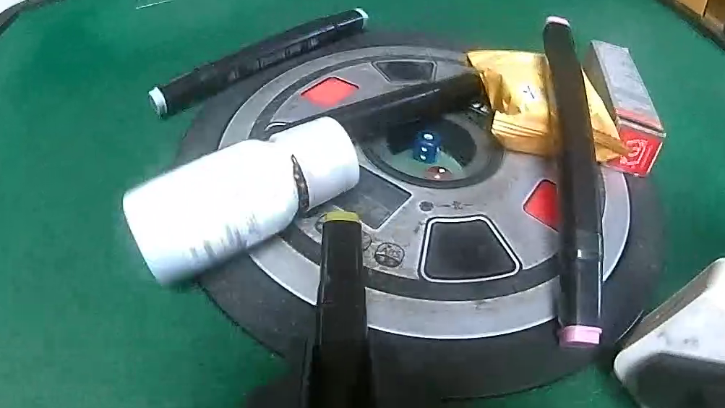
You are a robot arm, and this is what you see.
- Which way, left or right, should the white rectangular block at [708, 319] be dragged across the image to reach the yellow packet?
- left
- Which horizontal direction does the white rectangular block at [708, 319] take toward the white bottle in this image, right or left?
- left
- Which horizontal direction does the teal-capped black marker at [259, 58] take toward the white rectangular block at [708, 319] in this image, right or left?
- right
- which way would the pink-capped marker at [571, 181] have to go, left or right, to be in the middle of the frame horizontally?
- left
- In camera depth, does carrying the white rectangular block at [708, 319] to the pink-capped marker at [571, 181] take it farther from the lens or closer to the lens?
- farther
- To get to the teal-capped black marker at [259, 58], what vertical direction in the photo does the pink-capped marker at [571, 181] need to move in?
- up
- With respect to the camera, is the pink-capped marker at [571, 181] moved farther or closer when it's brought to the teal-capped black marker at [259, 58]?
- farther
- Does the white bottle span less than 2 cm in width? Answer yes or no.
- no
